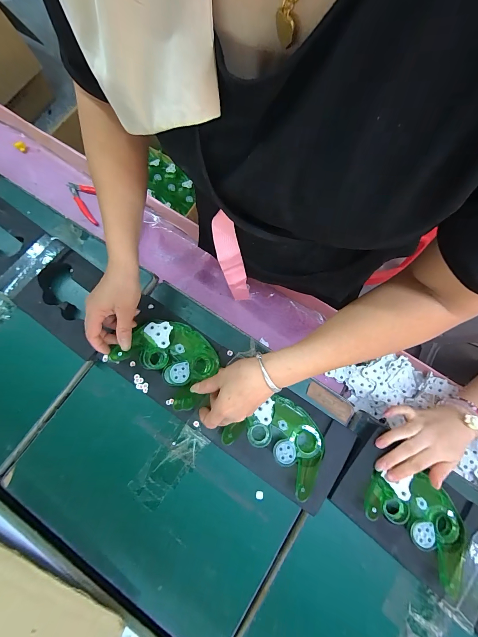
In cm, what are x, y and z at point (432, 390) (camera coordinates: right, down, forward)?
(35.9, 13.4, 50.4)

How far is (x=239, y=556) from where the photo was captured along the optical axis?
0.385 metres

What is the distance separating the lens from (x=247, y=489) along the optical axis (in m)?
0.408

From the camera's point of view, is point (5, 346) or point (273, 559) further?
point (5, 346)

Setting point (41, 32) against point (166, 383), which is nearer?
point (166, 383)

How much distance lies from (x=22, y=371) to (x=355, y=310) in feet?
1.737

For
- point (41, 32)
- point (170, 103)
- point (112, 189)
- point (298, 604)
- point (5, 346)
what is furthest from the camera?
point (41, 32)

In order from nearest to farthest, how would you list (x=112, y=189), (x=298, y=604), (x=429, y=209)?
1. (x=429, y=209)
2. (x=112, y=189)
3. (x=298, y=604)

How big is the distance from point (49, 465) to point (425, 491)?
1.822ft

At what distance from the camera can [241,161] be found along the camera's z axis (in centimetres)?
19.1

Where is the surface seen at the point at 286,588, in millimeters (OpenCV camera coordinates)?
(66, 376, 378)

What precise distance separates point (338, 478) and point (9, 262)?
0.626 m

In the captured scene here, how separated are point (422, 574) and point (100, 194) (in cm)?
63.0

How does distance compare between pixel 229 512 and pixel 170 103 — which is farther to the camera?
pixel 229 512

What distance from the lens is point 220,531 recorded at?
1.296ft

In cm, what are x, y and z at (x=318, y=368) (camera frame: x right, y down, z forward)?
(8.8, 5.5, 30.0)

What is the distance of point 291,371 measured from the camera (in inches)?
11.98

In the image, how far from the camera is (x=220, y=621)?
0.365 m

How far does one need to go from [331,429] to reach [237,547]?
215mm

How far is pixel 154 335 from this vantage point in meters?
0.410

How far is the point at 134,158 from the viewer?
1.101ft

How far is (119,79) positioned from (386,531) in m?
0.562

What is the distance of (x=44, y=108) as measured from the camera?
1388mm
